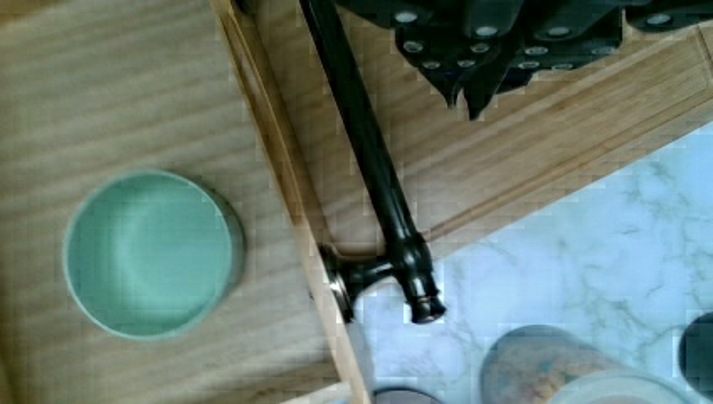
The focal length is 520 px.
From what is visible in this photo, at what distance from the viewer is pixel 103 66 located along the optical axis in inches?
15.65

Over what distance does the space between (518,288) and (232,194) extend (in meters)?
0.238

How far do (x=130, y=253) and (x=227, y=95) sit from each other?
139 millimetres

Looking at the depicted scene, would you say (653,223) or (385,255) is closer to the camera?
(385,255)

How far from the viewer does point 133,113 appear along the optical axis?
0.396 metres

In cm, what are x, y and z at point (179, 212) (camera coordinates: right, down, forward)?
(-13.9, 1.2, 39.0)

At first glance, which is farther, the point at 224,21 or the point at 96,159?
the point at 96,159

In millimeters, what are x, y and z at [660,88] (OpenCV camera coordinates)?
(232, -85, 409)

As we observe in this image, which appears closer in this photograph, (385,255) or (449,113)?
(385,255)

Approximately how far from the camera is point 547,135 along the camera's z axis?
0.410m

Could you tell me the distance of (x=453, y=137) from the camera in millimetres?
411

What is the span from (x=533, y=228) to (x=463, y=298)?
0.265ft

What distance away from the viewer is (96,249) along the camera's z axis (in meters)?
0.369

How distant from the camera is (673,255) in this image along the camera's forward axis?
41.6 cm

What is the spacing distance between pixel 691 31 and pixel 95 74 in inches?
18.29

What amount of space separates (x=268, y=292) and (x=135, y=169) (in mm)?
137

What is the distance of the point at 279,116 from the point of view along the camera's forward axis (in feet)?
1.165

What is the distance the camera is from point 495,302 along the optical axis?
16.51 inches

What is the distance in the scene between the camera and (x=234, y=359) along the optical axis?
15.33 inches

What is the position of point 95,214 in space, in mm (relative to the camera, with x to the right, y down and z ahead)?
(-186, 13, 359)

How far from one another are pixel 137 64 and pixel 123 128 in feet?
0.163
